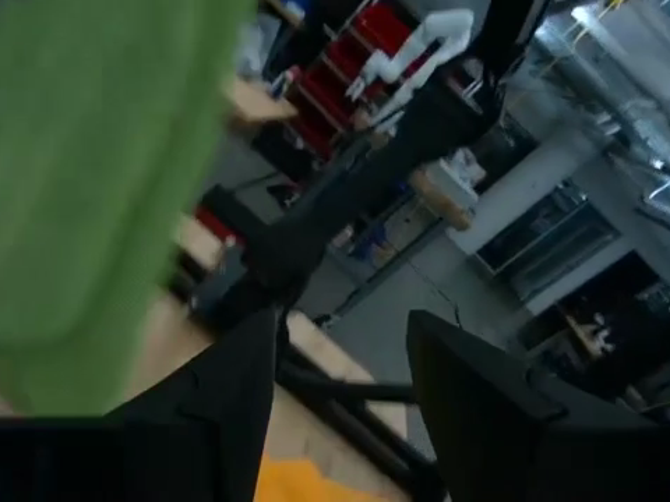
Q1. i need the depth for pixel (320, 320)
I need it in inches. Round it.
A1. Roughly 98in from the viewpoint.

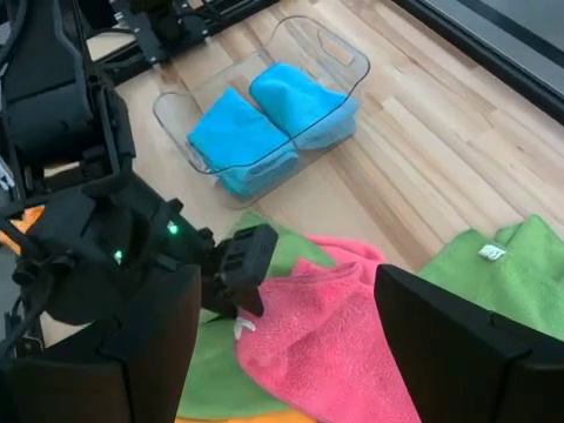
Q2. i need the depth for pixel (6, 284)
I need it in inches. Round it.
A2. Roughly 59in from the viewpoint.

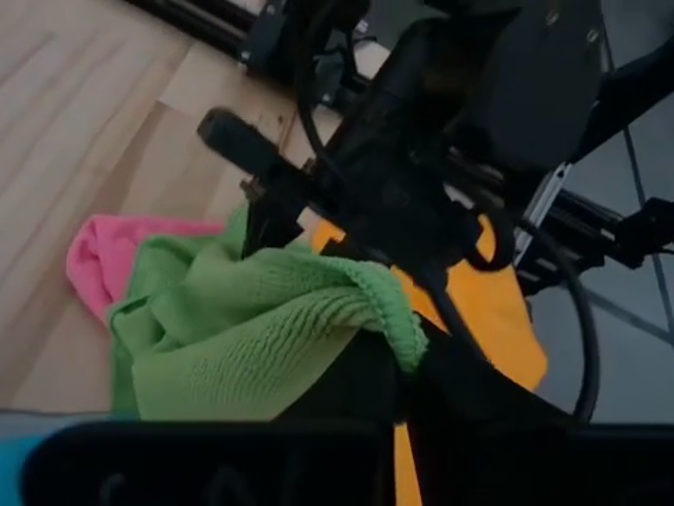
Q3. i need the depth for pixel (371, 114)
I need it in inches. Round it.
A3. Roughly 10in from the viewpoint.

